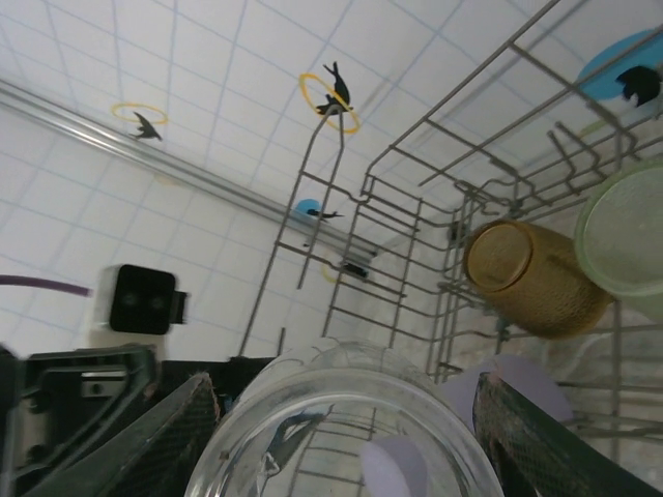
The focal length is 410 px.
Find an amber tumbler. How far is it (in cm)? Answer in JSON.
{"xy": [521, 266], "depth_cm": 23.8}
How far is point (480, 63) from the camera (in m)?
0.411
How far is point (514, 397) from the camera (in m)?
0.078
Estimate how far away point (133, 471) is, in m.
0.061
